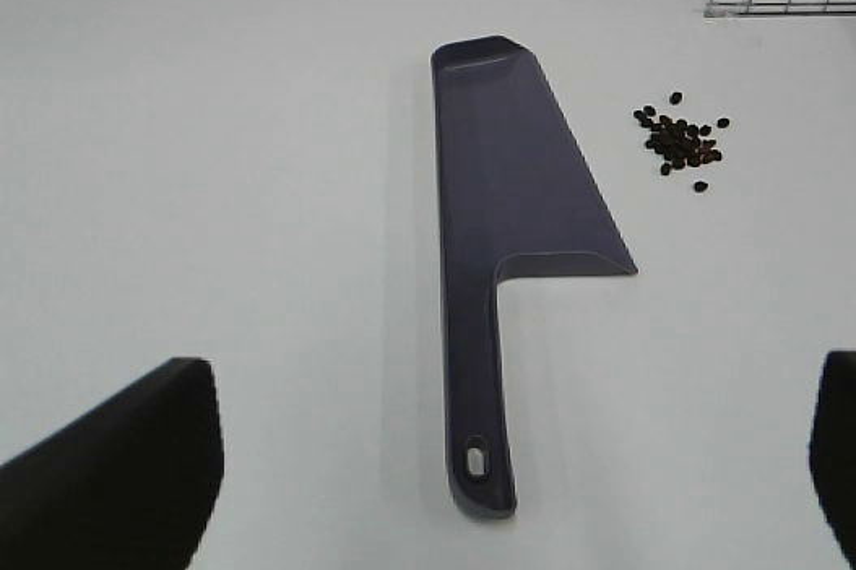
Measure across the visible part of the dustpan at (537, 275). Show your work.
Physical size ≈ 11.3 cm
Endpoints: (441, 279), (637, 272)
Apparent size = sqrt((637 - 441)^2 + (279 - 272)^2) = 196 px
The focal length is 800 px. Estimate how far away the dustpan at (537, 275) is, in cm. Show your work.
Distance = focal length * physical size / apparent size = 800 * 11.3 / 196 = 46.1 cm
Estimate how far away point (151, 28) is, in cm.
56.6
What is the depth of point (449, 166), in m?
0.504
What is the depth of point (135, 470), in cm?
9.5
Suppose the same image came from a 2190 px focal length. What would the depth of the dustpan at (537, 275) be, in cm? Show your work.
Distance = focal length * physical size / apparent size = 2190 * 11.3 / 196 = 126.3 cm
